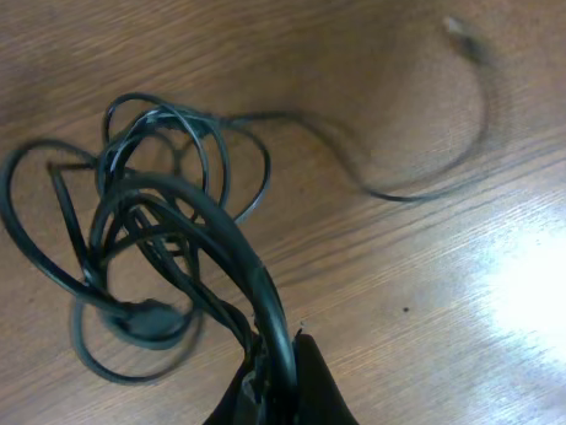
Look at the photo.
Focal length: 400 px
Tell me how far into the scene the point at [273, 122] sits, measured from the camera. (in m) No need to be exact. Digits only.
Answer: 0.29
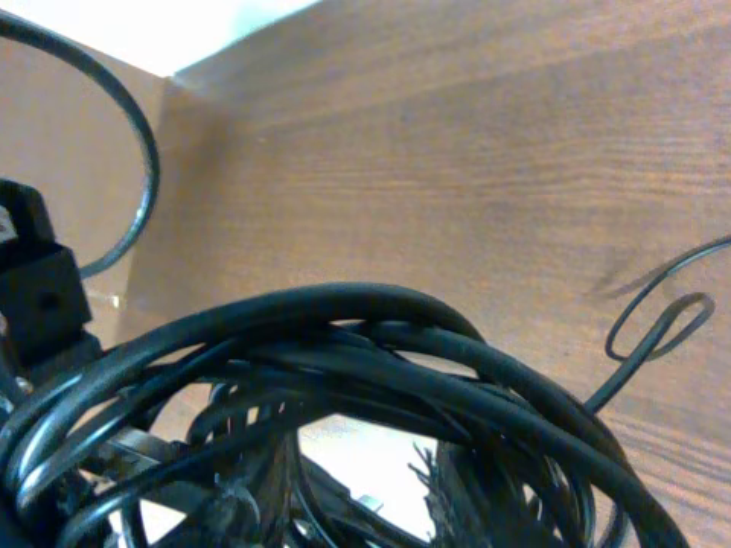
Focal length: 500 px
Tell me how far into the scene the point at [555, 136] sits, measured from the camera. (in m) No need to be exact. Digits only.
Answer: 0.35
